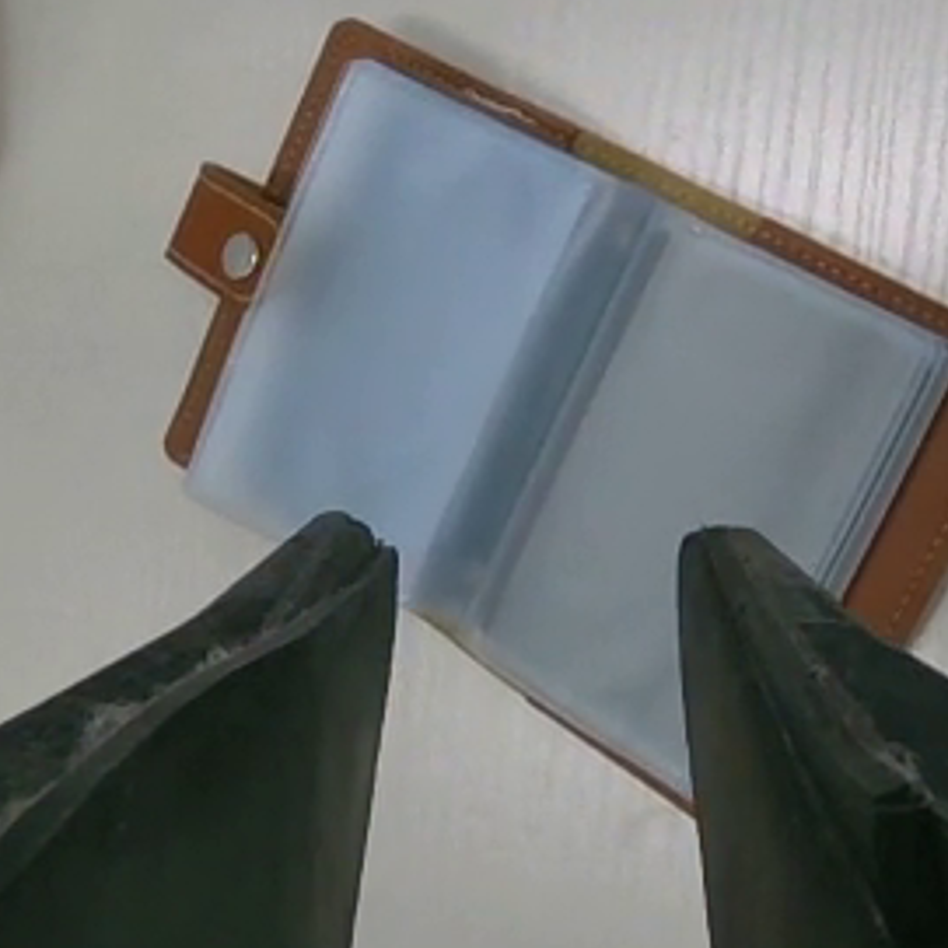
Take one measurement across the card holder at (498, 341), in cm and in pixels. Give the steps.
True size ~ 16.1 cm
Edges: (177, 235), (925, 609)
Apparent size = sqrt((925 - 177)**2 + (609 - 235)**2) = 836 px
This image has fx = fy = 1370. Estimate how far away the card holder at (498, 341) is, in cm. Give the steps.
Distance = focal length * true size / apparent size = 1370 * 16.1 / 836 = 26.4 cm
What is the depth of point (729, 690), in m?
0.11
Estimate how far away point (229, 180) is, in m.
0.27
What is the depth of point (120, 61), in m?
0.32
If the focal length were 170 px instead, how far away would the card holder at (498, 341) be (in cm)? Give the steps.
Distance = focal length * true size / apparent size = 170 * 16.1 / 836 = 3.3 cm
